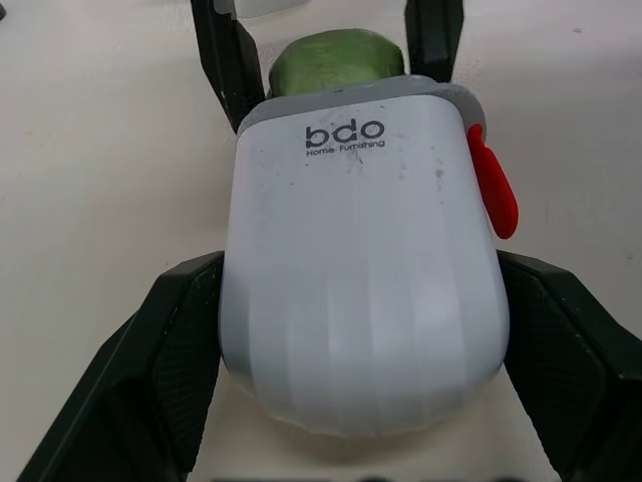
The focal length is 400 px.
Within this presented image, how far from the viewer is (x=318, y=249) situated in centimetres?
7.9

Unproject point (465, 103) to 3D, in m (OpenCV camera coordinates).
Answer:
(0.038, -0.036, 0.103)

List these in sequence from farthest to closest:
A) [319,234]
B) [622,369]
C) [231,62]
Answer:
[231,62]
[319,234]
[622,369]

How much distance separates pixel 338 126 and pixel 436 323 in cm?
5.2

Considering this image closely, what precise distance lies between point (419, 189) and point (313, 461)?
0.064 m

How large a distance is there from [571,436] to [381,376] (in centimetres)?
3.3

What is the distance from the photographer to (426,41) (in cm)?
11.3

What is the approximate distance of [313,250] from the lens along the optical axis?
0.261 ft

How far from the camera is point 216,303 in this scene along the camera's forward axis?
84 mm

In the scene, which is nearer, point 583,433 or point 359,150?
point 583,433

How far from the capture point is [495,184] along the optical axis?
0.104 meters

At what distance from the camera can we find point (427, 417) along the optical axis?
0.072m

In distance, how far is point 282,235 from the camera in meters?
0.083

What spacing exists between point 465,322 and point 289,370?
0.033 m

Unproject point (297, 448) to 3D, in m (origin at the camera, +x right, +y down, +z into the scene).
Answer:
(-0.006, 0.047, 0.088)

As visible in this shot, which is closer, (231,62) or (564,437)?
(564,437)

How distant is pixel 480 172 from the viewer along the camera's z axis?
105mm

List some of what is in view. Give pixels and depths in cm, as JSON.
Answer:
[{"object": "soap case", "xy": [362, 271], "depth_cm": 7.5}]
